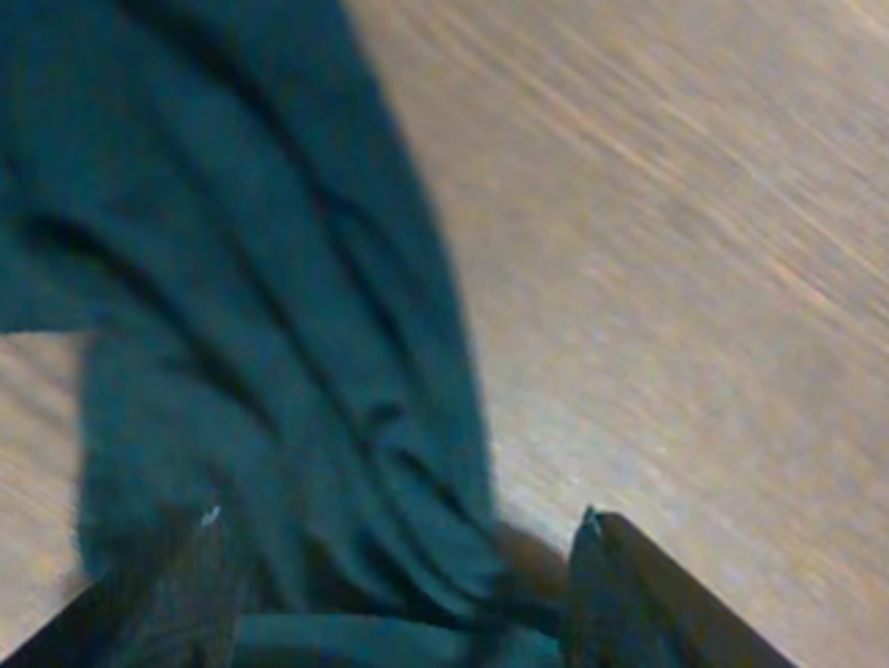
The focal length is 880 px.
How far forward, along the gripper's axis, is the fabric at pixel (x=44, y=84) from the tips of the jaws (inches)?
7.4

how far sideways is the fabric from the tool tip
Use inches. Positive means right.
-4.3

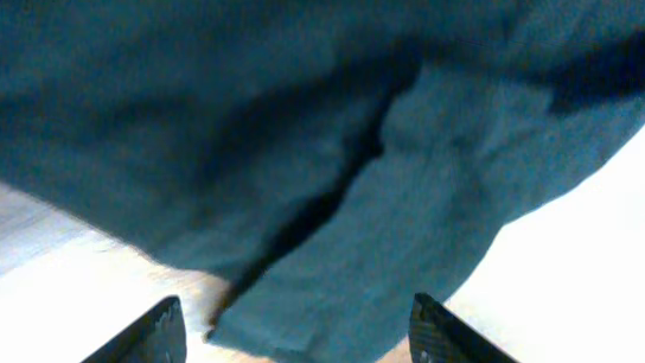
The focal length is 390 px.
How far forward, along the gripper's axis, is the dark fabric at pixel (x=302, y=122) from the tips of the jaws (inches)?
1.6

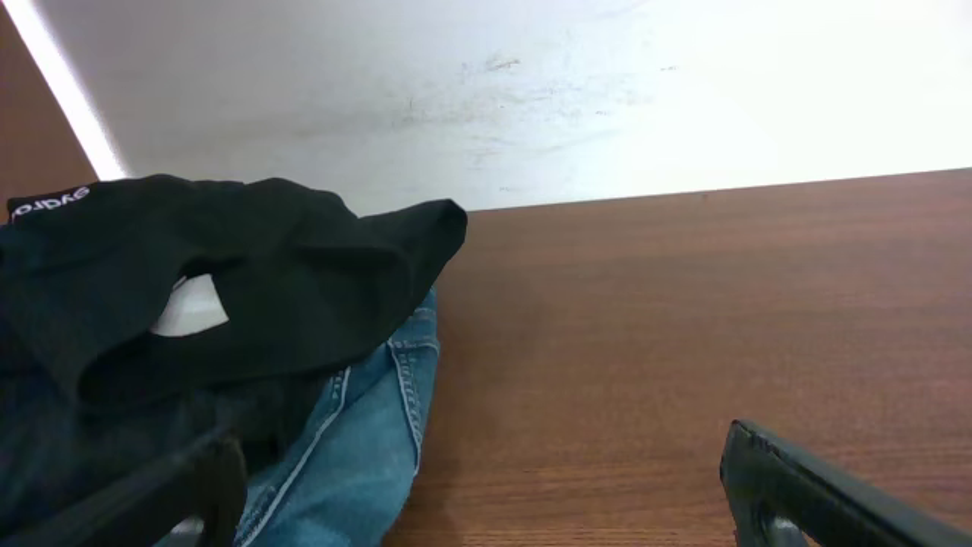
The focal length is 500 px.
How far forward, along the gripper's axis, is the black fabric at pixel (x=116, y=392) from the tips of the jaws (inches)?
2.9

